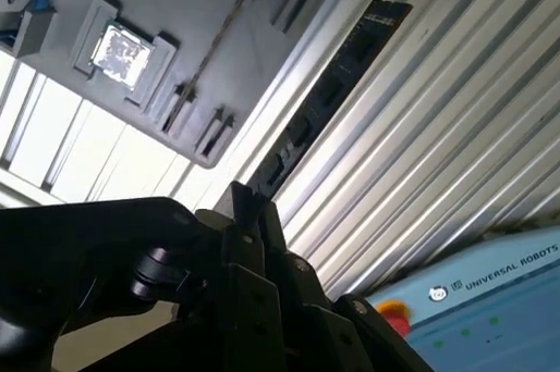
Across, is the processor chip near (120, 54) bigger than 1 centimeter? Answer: yes
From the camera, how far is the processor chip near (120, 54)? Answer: Somewhere near 31.0 centimeters.
